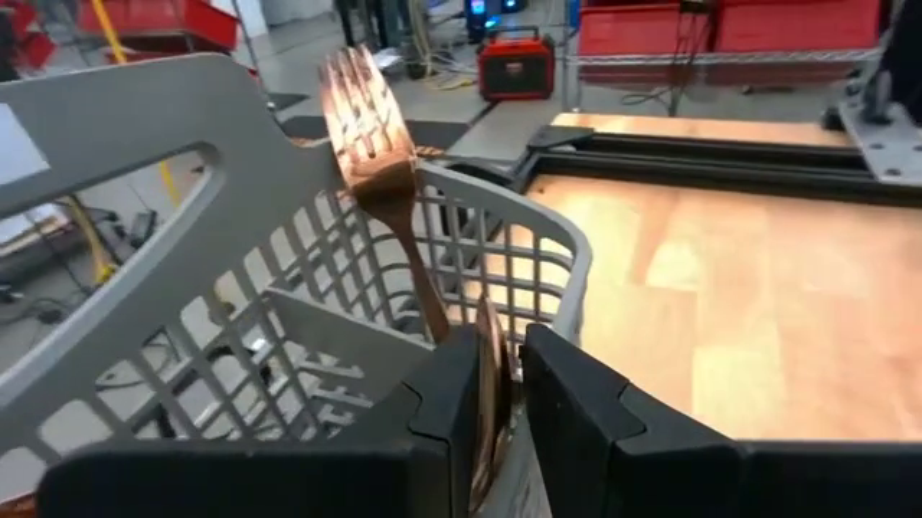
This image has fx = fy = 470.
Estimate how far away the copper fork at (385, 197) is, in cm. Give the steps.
Real size ≈ 2.1 cm
Edges: (360, 207), (417, 186)
Apparent size = √((417 − 360)² + (207 − 186)²) = 61 px
Distance = focal length × real size / apparent size = 470 × 2.1 / 61 = 16.2 cm
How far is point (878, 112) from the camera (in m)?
0.40
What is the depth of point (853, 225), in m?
0.30
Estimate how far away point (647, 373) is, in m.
0.23
